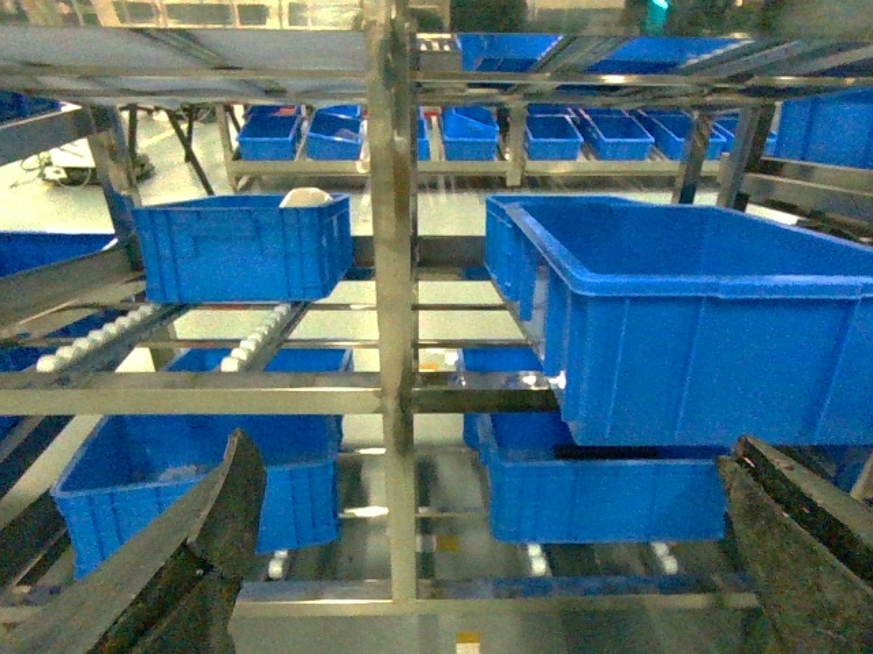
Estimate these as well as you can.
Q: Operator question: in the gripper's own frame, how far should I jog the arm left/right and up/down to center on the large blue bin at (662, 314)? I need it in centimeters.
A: right: 17.2 centimeters, then down: 15.2 centimeters
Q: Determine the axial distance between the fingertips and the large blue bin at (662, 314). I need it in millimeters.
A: 338 millimeters
